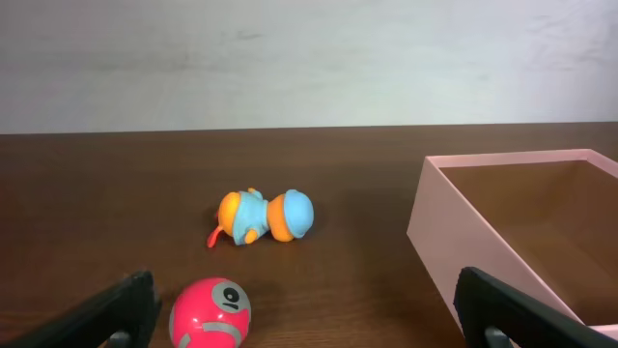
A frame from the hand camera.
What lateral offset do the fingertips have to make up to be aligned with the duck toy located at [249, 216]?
Close to 6.4 centimeters to the left.
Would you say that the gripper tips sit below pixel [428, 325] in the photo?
No.
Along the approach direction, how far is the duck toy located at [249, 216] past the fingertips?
Around 21.0 centimeters to go.
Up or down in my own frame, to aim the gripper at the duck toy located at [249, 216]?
It's down.
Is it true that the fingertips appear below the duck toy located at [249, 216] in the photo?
Yes.
